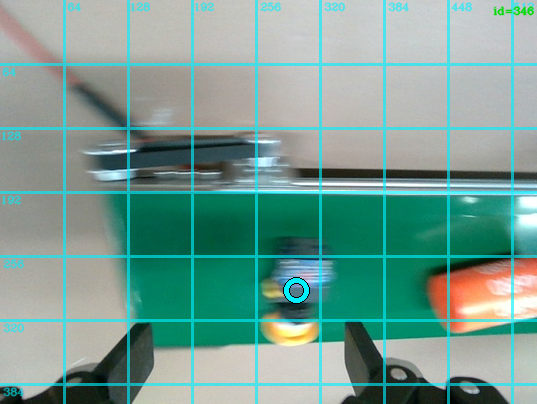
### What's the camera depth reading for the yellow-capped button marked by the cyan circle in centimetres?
Around 23.2 centimetres.

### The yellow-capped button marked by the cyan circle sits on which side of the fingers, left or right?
Right.

